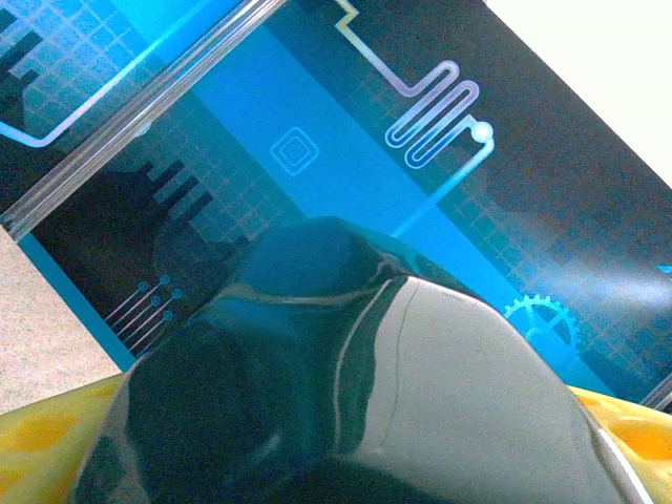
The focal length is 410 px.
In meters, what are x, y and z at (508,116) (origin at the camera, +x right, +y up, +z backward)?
(0.322, 0.252, -0.756)

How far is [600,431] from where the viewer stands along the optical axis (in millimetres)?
66

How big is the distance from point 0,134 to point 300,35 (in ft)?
1.751

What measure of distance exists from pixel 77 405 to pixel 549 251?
0.798m

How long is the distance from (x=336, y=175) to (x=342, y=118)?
112 millimetres

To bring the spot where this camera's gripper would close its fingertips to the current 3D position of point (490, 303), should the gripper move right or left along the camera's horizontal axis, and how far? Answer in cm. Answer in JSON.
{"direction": "right", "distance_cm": 27.9}

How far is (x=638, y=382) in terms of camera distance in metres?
0.721

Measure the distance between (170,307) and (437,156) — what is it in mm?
569

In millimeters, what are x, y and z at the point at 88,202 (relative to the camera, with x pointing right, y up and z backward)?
(-475, 95, -779)

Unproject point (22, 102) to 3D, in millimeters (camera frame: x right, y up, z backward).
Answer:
(-470, 224, -607)

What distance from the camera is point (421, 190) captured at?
75.7 centimetres

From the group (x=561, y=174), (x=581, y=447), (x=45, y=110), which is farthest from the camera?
(x=561, y=174)

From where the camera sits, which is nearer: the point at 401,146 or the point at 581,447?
the point at 581,447

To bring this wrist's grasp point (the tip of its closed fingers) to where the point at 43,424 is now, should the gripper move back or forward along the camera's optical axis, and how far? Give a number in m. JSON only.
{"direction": "back", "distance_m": 0.026}

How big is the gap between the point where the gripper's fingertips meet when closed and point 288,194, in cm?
69.5

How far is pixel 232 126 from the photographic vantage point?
78.0cm

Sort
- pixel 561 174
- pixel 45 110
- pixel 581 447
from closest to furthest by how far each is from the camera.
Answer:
pixel 581 447
pixel 45 110
pixel 561 174

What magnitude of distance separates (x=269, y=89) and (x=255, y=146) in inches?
4.48

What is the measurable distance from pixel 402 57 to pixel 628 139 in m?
0.442

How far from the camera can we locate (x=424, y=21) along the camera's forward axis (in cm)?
77.5

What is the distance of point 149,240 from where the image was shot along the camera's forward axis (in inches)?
30.32

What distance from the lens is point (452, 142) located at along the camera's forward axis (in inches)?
29.89

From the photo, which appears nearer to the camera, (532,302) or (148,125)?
(532,302)

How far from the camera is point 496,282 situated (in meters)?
0.740

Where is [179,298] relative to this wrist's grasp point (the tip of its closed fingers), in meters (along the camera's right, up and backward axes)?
(-0.294, -0.054, -0.667)

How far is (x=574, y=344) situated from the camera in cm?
72.8
